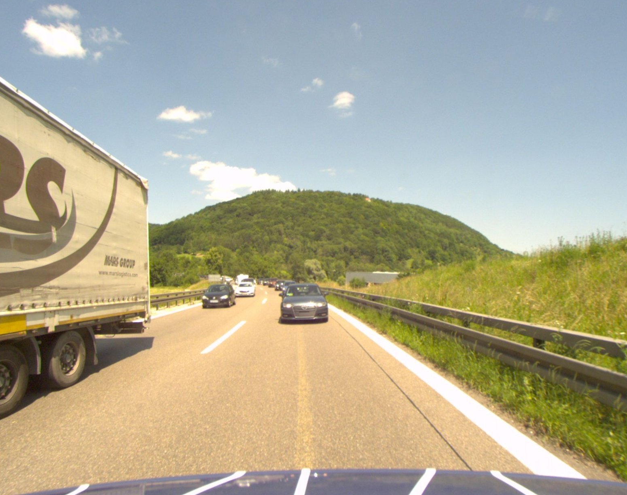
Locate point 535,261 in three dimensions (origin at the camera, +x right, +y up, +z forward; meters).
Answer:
(9.05, -0.63, 15.31)

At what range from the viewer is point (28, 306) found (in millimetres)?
4579

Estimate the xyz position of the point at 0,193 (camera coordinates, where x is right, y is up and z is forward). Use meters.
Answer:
(-3.68, 0.62, 4.36)

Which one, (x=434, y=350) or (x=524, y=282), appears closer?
(x=434, y=350)

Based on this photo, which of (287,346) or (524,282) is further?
(524,282)

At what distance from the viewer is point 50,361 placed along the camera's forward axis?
5.03 m

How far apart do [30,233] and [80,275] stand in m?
1.22

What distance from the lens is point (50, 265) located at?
5077mm

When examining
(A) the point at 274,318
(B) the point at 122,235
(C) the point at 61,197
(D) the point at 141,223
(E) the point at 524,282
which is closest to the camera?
(C) the point at 61,197

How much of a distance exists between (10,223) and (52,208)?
0.83 metres

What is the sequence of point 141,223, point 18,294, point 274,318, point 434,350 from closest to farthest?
point 18,294 → point 434,350 → point 141,223 → point 274,318

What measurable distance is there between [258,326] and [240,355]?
5198 mm

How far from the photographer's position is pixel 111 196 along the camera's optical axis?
23.0 ft

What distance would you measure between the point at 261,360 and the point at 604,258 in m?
10.5

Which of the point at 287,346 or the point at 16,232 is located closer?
the point at 16,232

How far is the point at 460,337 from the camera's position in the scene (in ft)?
19.7

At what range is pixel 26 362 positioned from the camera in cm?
472

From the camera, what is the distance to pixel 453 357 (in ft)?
18.4

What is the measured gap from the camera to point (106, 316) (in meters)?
6.47

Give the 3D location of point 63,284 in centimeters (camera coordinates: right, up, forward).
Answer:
(-369, -56, 535)

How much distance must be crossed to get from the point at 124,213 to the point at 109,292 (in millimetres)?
1697

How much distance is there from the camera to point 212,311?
2031 cm

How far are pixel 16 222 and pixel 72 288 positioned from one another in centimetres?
137
